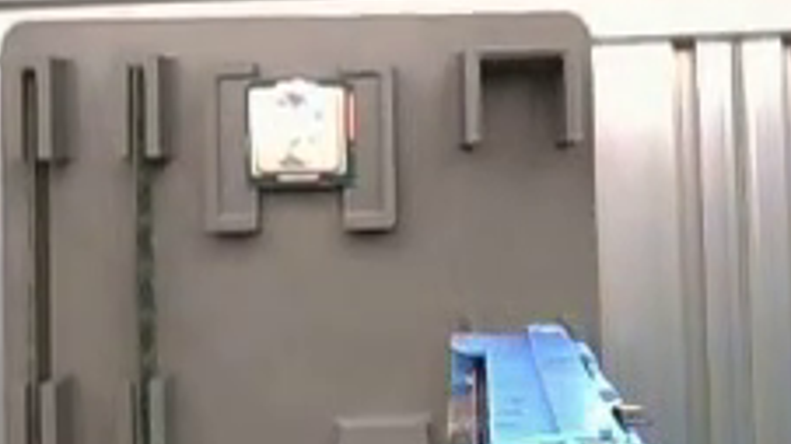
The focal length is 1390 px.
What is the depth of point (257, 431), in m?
0.48
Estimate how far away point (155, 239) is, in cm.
47.6
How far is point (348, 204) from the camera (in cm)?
47.3
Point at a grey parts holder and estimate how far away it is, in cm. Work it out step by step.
Location: (257, 211)
Edge pixels: (7, 339), (595, 327)
Size in the image = sqrt((595 - 7)^2 + (339 - 327)^2) = 588 px
Actual size ≈ 20.1 cm
Distance from the camera = focal length * actual size / size in the image = 1390 * 20.1 / 588 = 47.5 cm
